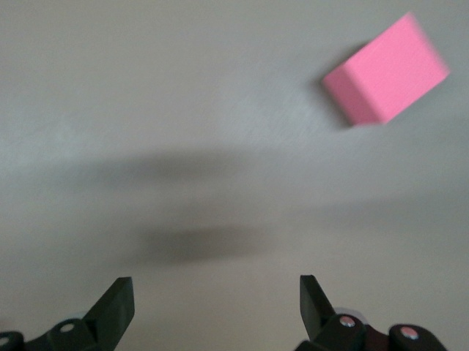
Aligning the claw with the pink block in the gripper frame takes 14.2 cm to the right and 14.1 cm up.
The picture puts the pink block at a depth of 22.4 cm.
